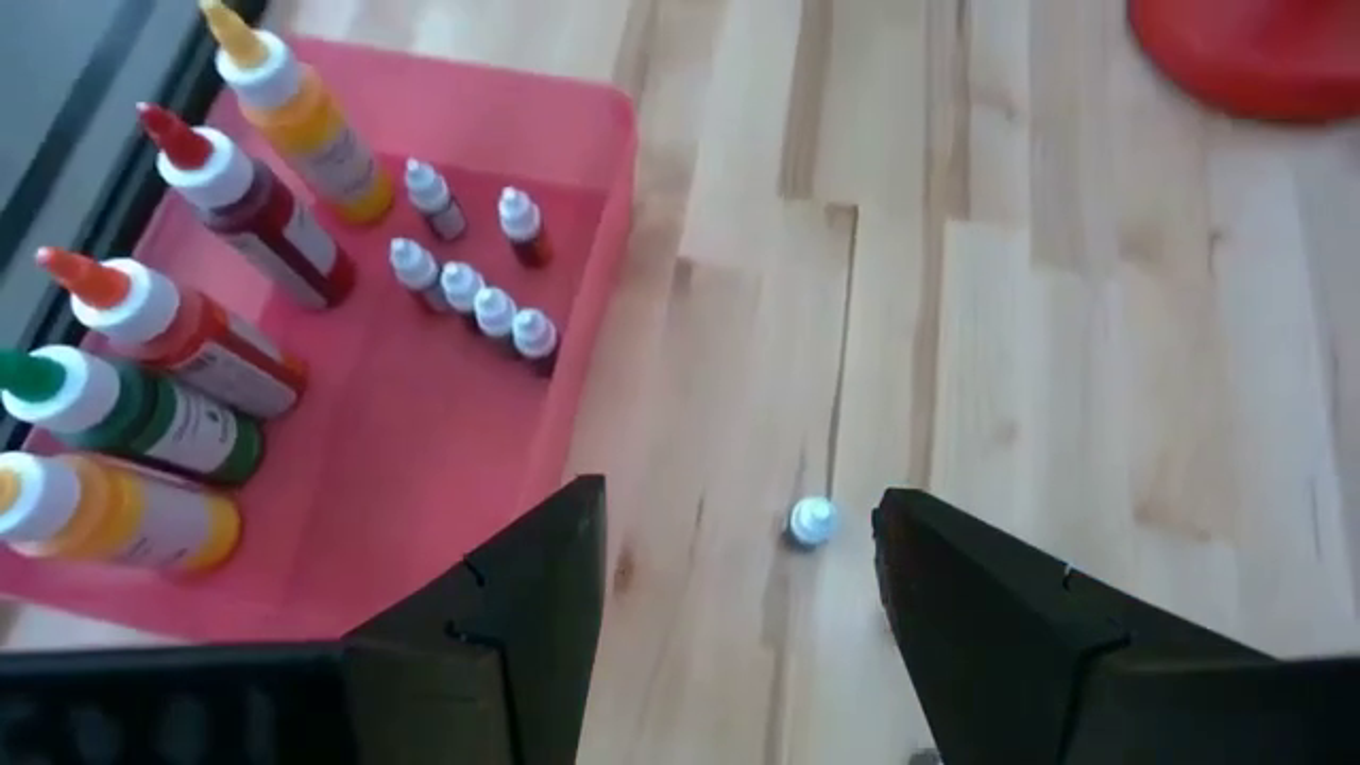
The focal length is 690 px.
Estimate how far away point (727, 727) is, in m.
0.275
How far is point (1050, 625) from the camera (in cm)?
6.4
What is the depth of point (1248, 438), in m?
0.309
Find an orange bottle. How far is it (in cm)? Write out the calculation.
Pixel: (166, 326)
Opposite edges: (38, 262), (302, 391)
Apparent size = sqrt((302 - 38)^2 + (391 - 262)^2) = 294 px
Real size ≈ 11.4 cm
Distance from the camera = focal length * real size / apparent size = 690 * 11.4 / 294 = 26.8 cm
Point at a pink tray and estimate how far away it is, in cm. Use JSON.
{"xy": [417, 449], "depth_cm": 31.6}
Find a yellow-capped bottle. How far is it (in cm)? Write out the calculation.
Pixel: (290, 107)
Opposite edges: (264, 132), (319, 82)
Apparent size = sqrt((319 - 264)^2 + (132 - 82)^2) = 74 px
Real size ≈ 3.1 cm
Distance from the camera = focal length * real size / apparent size = 690 * 3.1 / 74 = 28.9 cm
